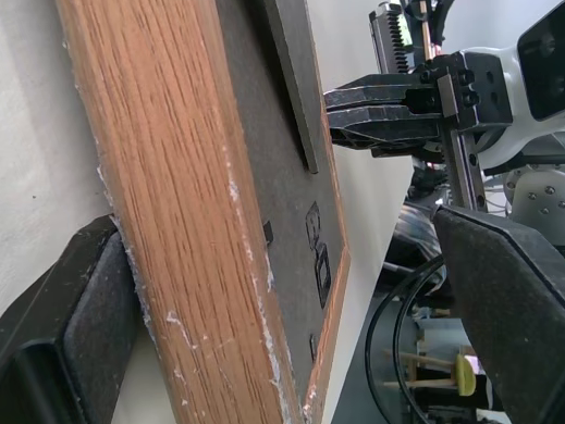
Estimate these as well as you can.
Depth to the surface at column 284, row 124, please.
119 mm.

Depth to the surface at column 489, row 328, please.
81 mm.

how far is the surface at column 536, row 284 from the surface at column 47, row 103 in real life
96 mm.

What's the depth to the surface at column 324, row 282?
145 mm.

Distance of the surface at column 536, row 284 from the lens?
69 mm.

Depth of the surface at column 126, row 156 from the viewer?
72 mm.

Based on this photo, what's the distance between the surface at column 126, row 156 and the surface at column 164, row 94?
13 mm.

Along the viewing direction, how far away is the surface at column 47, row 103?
86 mm.

